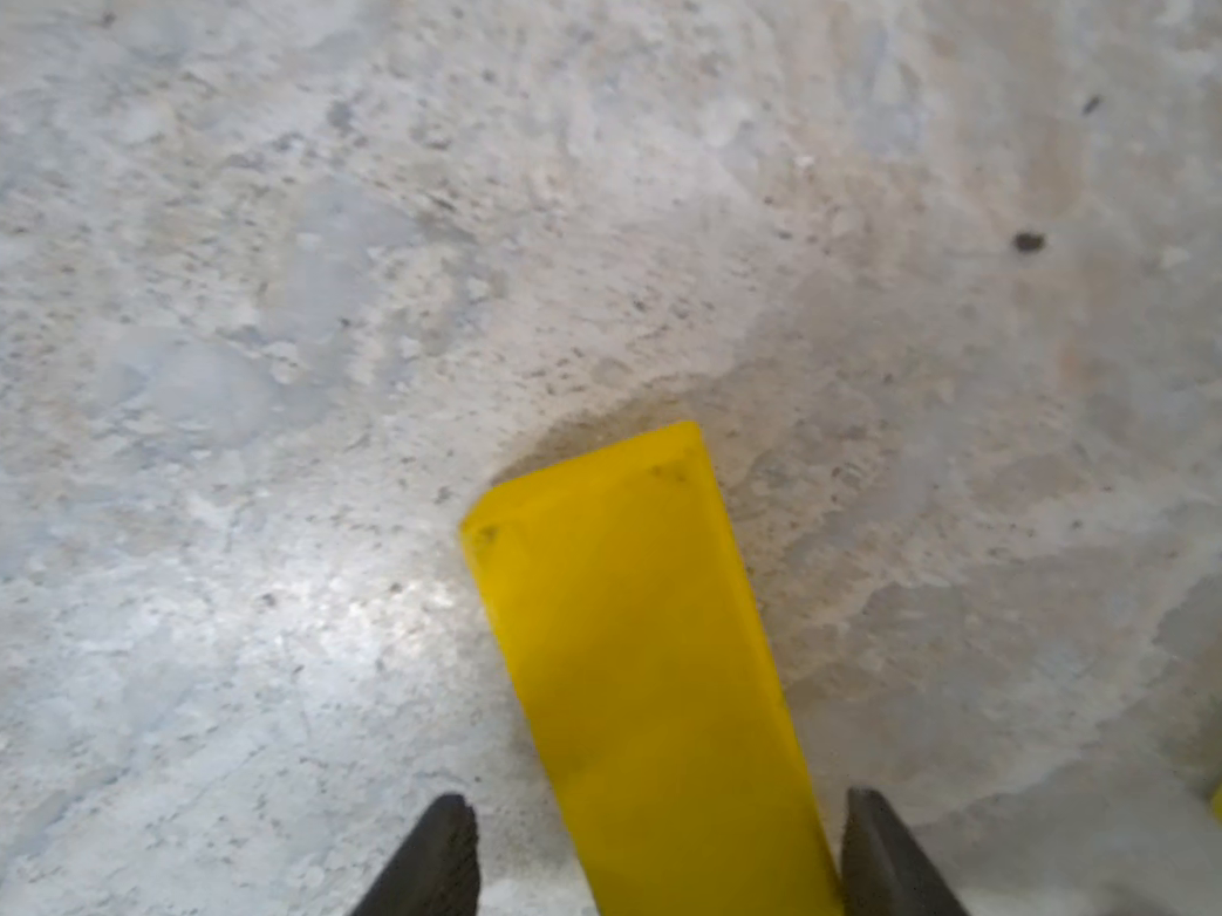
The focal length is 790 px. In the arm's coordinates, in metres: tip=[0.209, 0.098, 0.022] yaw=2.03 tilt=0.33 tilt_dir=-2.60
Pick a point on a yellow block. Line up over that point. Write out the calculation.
Yellow block: at (669, 606)
Going straight down, the gripper lands at: (651, 828)
Error right in the picture ≈ 0.002 m
Error up in the picture ≈ 0.026 m
Picture right, in the arm's axes = (cos(yaw), sin(yaw)) = (cos(2.03), sin(2.03)) = (-0.443, 0.896)
Picture up, in the arm's axes = (-sin(yaw), cos(yaw)) = (-0.896, -0.443)
Move = error right * picture right + error up * picture up = 0.002 * (-0.443, 0.896) + 0.026 * (-0.896, -0.443) = (-0.024, -0.010) m
Goal = tip + move = (0.209, 0.098) + (-0.024, -0.010) = (0.185, 0.088) m
Distance to move = sqrt((-0.024)^2 + (-0.010)^2) = 0.026 m
Lined up already (within 0.02 m)? 0.026 >= 0.02, so no
